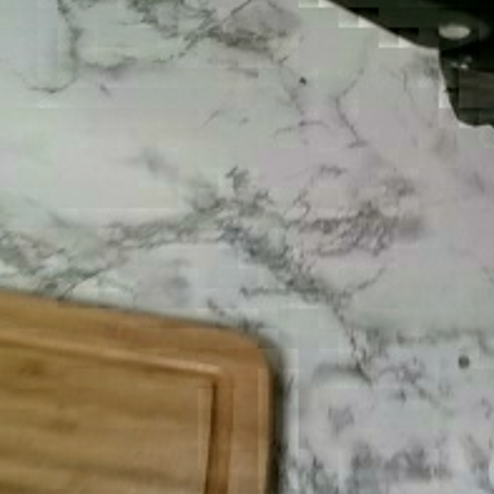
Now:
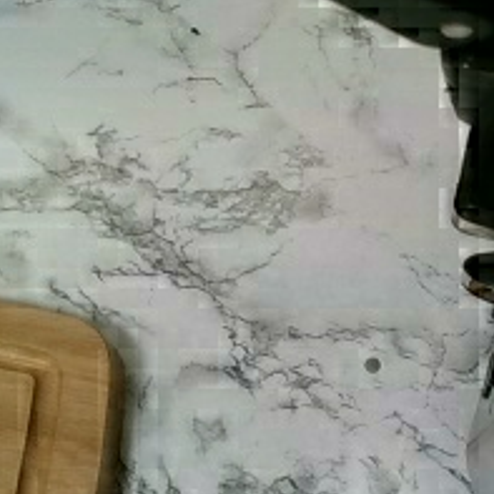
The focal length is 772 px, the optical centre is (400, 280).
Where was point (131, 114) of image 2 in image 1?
[257, 157]
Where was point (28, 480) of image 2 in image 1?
[214, 462]
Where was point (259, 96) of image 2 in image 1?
[359, 136]
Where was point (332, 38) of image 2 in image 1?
[414, 80]
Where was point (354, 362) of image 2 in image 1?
[449, 359]
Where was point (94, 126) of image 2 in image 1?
[229, 169]
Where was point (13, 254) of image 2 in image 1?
[177, 279]
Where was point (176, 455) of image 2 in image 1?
[318, 437]
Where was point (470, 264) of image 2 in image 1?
out of view
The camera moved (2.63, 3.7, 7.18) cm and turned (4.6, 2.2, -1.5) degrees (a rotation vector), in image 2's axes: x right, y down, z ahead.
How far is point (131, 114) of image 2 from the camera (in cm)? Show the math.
Same point in image 1: (257, 157)
Lens distortion: small
Without the rotation = (257, 157) rotated by (-4.6, -2.2, 1.5) degrees = (230, 215)
Disparity in y = 215 − 114 = 101 px
Pixels from centre = 215 − 280 = -65 px
Depth = (focal length × move down − pixels from centre × move ahead) ÷ disparity = (772 × 3.7 − (-65) × 7.18) ÷ 101 = (2856.4 − (-466.7)) ÷ 101 = 3323.1 ÷ 101 = 32.9 cm
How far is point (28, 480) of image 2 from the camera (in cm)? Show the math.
Same point in image 1: (214, 462)
Lens distortion: small
Without the rotation = (214, 462) rotated by (-4.6, -2.2, 1.5) degrees = (172, 526)
Disparity in x = 172 − 28 = 144 px
Pixels from centre = 172 − 400 = -228 px
Depth = (focal length × move right − pixels from centre × move ahead) ÷ disparity = (772 × 2.63 − (-228) × 7.18) ÷ 144 = (2030.36 − (-1637.04)) ÷ 144 = 3667.4 ÷ 144 = 25.5 cm
